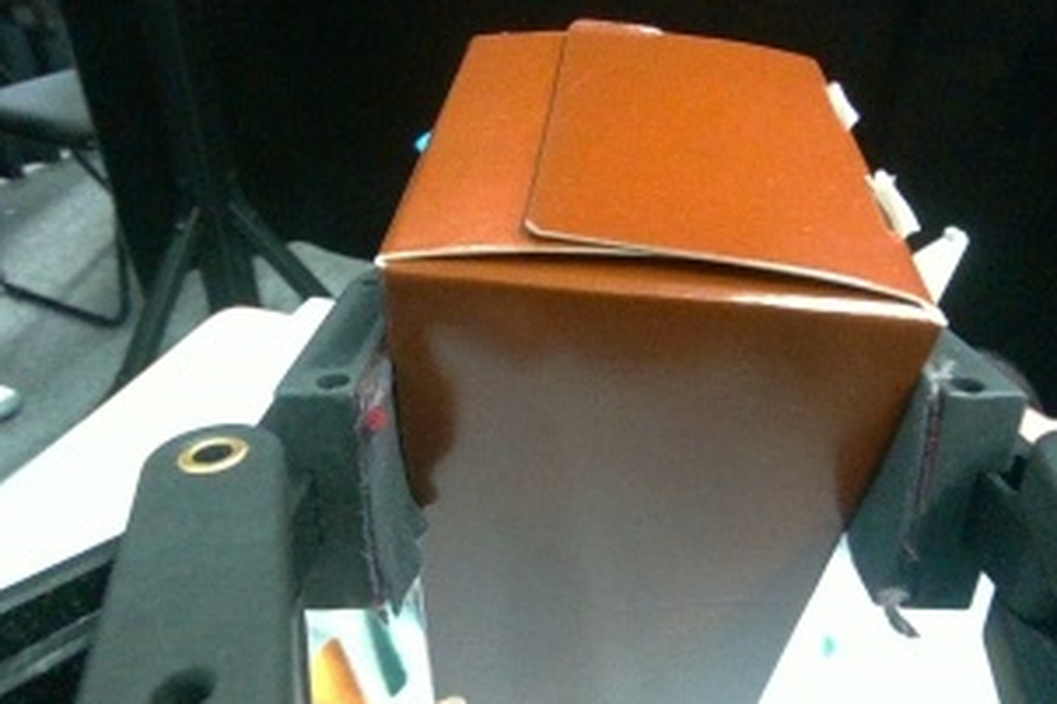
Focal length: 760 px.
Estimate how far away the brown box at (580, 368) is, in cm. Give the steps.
True span ≈ 5.4 cm
Opposite edges: (395, 372), (920, 363)
Apparent span = √((920 − 395)² + (372 − 363)²) = 525 px
Depth = focal length × true span / apparent span = 760 × 5.4 / 525 = 7.8 cm
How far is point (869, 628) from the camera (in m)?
0.39
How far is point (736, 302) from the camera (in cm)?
7.3
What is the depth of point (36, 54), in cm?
214.3
